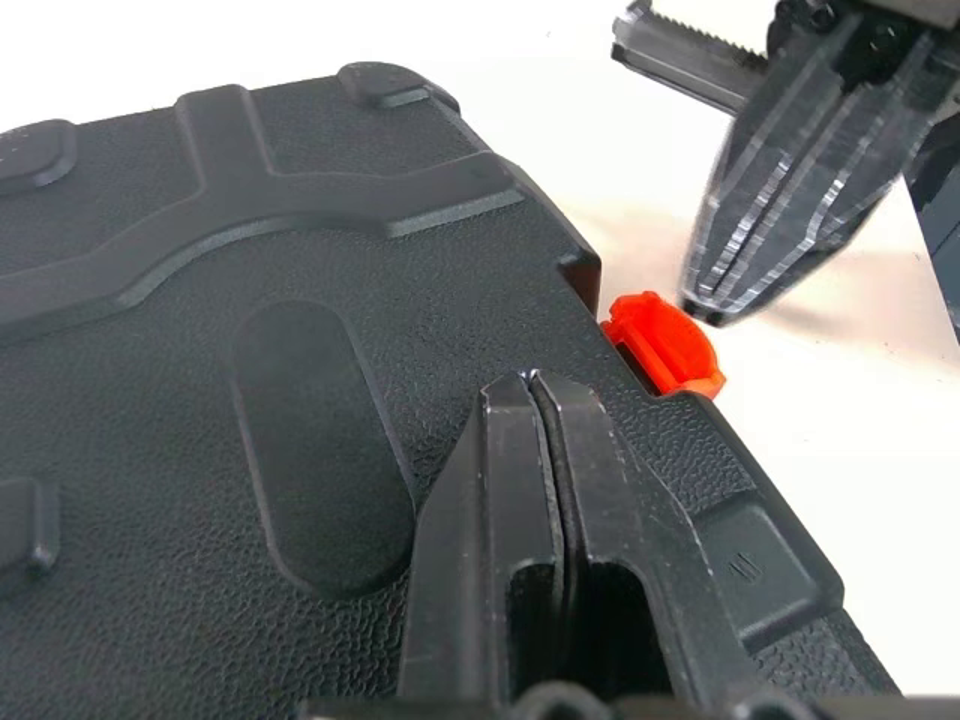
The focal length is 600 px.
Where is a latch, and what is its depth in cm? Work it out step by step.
Position in the image: (666, 347)
Opposite edges: (619, 297), (715, 398)
Apparent size = sqrt((715 - 619)^2 + (398 - 297)^2) = 139 px
Physical size ≈ 2.9 cm
Depth = focal length * physical size / apparent size = 600 * 2.9 / 139 = 12.5 cm
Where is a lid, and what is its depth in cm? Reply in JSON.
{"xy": [302, 375], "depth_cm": 10.7}
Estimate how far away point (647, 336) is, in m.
0.124
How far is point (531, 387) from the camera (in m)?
0.095
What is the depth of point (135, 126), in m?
0.153
